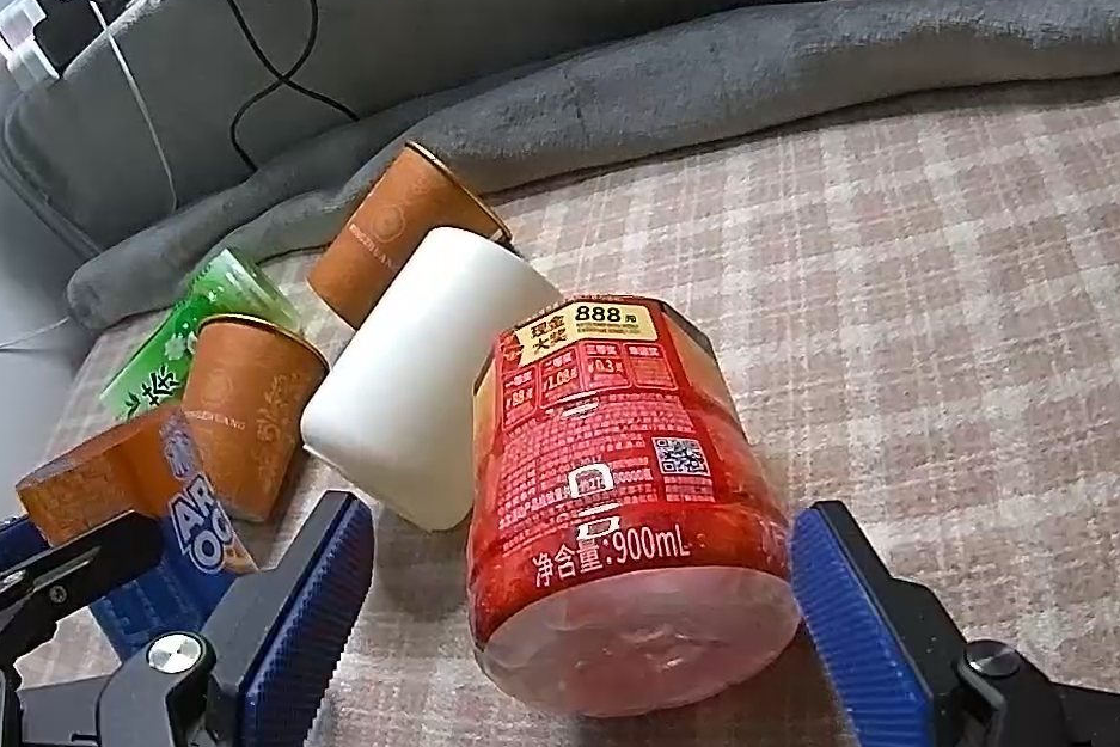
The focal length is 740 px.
**Question:** If you sort the red-label cup at (631, 521) and the white cup at (428, 390) by x ascending, which is at index 0, the red-label cup at (631, 521) or the white cup at (428, 390)?
Options: the white cup | the red-label cup
**Answer:** the white cup

**Question:** For someone standing behind the camera and facing the same way, is the white cup at (428, 390) to their left or right of the red-label cup at (631, 521)?
Options: left | right
**Answer:** left

